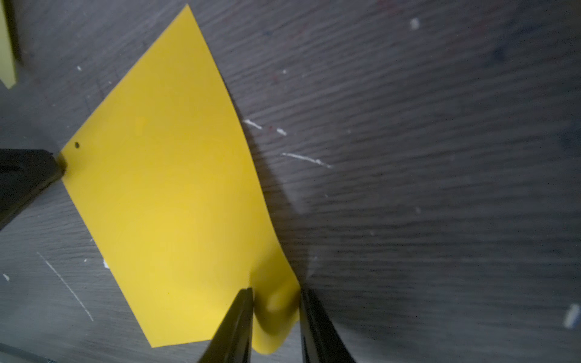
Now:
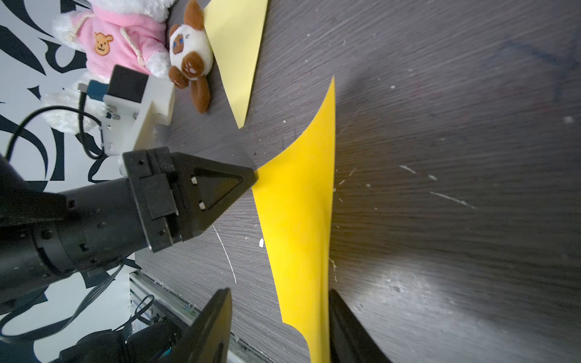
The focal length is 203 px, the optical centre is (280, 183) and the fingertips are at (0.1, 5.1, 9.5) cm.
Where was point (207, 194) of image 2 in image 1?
out of view
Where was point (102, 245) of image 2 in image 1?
out of view
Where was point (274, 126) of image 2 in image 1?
[66, 78]
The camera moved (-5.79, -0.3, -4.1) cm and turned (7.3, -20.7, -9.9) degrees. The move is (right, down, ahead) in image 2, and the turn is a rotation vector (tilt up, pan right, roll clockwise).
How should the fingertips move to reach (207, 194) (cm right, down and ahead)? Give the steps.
In image 1: out of view, so can't triangulate
Depth by eye ≈ 17.8 cm
Right of the camera = (x − centre x) × depth / focal length = (207 − 280) × 17.8 / 203 = -6.4 cm
Down from the camera = (y − centre y) × depth / focal length = (194 − 183) × 17.8 / 203 = 1.0 cm
Offset = (right, down, depth) − fingertips = (-6.4, 1.0, 17.8) − (0.1, 5.1, 9.5) = (-6.5, -4.1, 8.3) cm
Is that point where the fingertips would close? no
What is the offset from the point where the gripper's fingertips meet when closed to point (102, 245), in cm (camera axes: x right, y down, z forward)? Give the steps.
In image 1: out of view, so can't triangulate
Depth by eye ≈ 13.6 cm
Right of the camera ≈ -11.9 cm
Down from the camera ≈ 3.9 cm
Offset = (right, down, depth) − fingertips = (-11.9, 3.9, 13.6) − (0.1, 5.1, 9.5) = (-12.0, -1.2, 4.1) cm
Is that point where the fingertips would close? no
